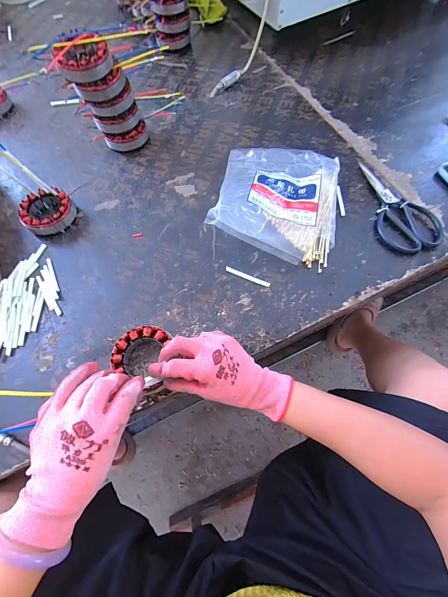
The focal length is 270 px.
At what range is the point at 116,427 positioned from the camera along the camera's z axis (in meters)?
0.246

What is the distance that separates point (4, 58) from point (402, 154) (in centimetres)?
99.5

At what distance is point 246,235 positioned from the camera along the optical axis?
39.1 cm

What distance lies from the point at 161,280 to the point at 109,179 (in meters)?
0.255

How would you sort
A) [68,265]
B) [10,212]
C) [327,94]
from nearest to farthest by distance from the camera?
[68,265]
[10,212]
[327,94]

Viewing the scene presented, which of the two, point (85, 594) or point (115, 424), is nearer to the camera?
point (115, 424)

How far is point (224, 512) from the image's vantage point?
0.743m

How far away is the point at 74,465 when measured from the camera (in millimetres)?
227

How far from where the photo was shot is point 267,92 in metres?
0.612

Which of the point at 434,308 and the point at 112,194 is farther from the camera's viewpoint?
the point at 434,308

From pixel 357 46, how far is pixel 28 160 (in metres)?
0.827

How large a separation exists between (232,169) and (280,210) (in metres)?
0.143

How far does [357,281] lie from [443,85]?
58.8 cm

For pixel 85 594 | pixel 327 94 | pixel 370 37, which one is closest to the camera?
pixel 85 594

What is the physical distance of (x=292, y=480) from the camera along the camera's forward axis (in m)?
0.429

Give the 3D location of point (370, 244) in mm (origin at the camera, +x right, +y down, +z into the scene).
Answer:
(239, -87, 443)

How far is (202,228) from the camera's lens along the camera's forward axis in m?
0.469

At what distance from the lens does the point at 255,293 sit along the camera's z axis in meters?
0.412

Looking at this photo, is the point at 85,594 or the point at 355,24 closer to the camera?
the point at 85,594

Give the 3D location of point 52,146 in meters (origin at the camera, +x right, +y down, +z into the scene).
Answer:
(-0.357, -0.314, 0.559)

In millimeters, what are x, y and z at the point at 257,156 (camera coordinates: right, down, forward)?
(63, -275, 524)

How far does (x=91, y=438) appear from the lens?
229mm

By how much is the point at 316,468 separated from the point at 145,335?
1.128 feet
